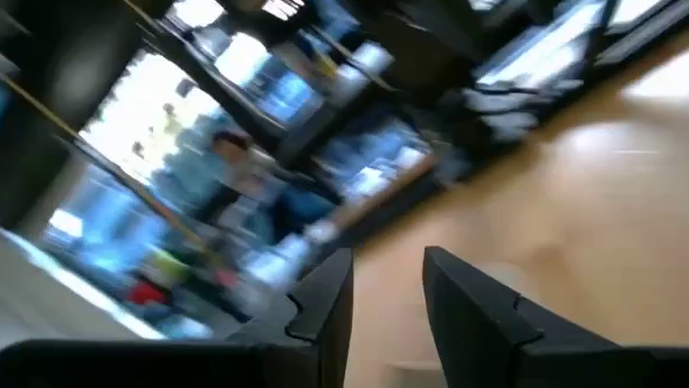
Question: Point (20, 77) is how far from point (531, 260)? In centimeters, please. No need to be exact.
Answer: 365

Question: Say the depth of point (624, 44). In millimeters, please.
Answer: 424

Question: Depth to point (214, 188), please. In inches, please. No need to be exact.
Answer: 116

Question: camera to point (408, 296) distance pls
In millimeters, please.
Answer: 408

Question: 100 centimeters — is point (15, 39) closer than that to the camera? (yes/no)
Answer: No.

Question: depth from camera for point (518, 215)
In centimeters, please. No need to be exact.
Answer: 37

